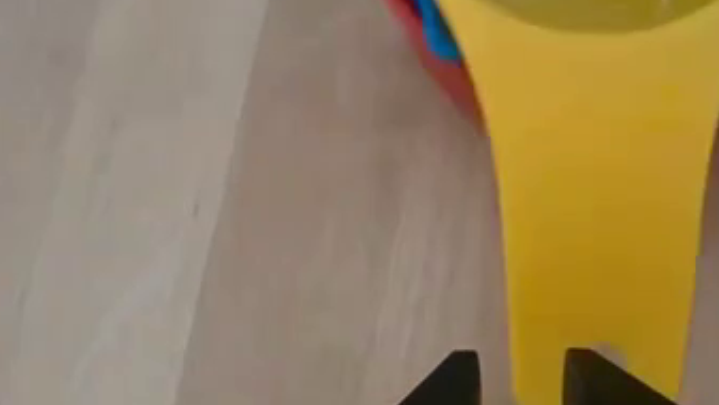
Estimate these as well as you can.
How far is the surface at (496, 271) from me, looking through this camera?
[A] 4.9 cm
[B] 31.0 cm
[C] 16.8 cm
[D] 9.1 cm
C
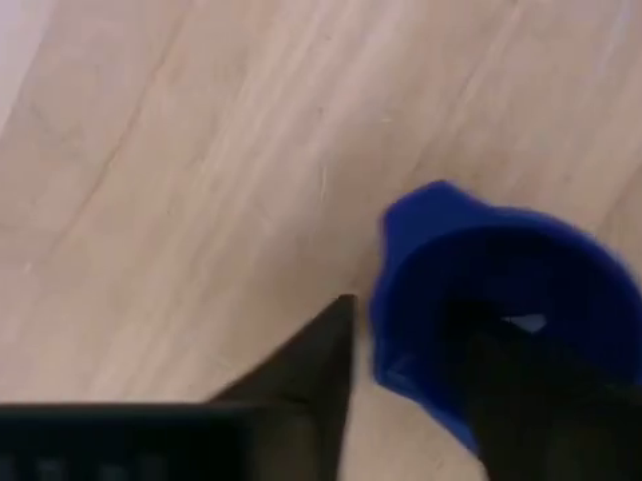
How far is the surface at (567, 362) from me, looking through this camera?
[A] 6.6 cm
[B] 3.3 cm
A
